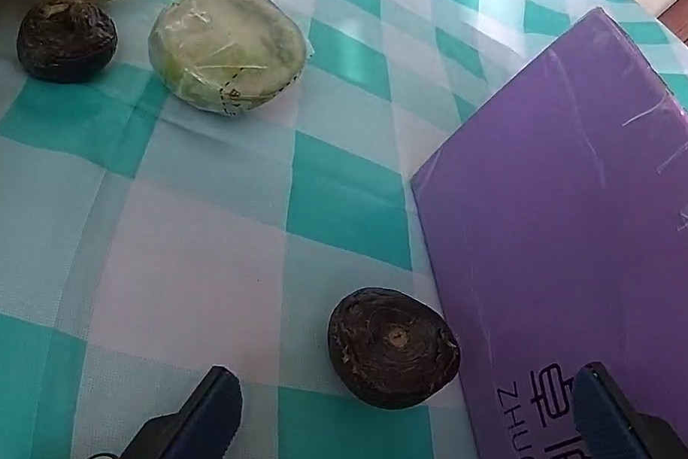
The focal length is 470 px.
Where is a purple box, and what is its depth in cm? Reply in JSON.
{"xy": [588, 226], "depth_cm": 13.1}
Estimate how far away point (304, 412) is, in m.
0.129
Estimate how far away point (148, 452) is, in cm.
7.2
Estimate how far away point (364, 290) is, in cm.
14.7
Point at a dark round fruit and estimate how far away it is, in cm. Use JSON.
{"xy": [392, 348], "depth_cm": 13.3}
